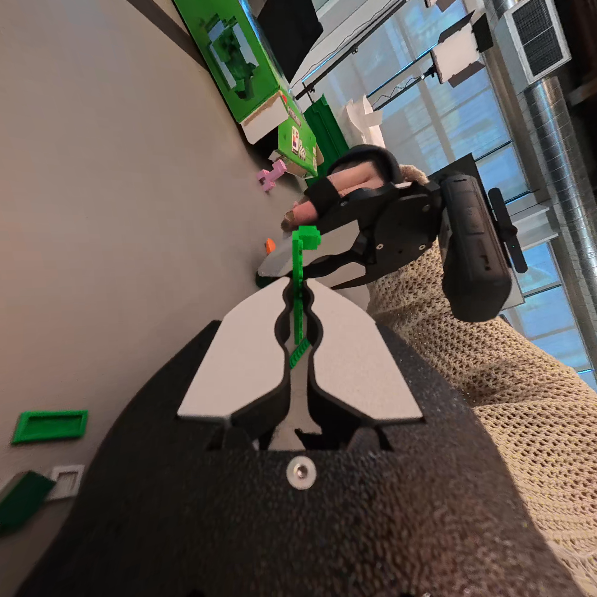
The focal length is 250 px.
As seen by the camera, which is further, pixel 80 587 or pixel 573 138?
pixel 573 138

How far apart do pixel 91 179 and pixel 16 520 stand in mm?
134

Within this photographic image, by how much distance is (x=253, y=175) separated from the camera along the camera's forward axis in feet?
1.105

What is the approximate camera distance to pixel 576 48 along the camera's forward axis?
8.497 ft

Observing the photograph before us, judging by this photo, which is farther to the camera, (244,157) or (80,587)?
(244,157)

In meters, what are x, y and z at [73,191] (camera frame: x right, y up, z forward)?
(-0.103, 0.049, 0.115)

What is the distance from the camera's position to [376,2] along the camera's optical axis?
10.160ft

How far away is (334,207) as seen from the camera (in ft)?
0.604

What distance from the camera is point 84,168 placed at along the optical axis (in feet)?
0.408

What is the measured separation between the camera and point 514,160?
3358 mm

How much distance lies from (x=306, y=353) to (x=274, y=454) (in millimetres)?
203

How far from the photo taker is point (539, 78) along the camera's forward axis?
2.410 metres

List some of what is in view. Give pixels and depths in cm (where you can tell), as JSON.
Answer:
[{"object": "small green brick", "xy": [308, 237], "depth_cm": 12.6}, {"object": "green set box", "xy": [232, 55], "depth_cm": 32.9}, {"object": "bright green plate assembly", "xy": [298, 310]}]

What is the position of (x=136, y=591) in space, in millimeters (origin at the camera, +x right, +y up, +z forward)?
(-24, -43, 37)

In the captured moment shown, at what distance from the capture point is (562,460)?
0.727 feet

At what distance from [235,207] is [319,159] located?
37.5cm

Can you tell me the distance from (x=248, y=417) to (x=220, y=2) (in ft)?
1.595

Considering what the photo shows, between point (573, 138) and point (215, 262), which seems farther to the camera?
point (573, 138)
